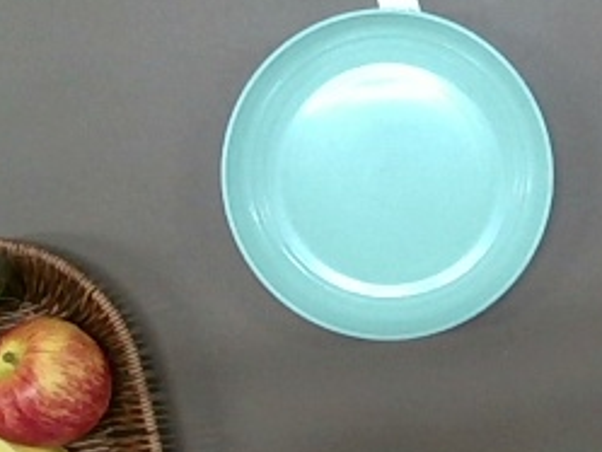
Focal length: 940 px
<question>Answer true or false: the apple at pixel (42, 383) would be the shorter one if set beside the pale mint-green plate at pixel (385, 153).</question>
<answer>True</answer>
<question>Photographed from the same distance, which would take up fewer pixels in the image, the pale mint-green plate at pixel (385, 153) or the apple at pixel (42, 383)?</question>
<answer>The apple</answer>
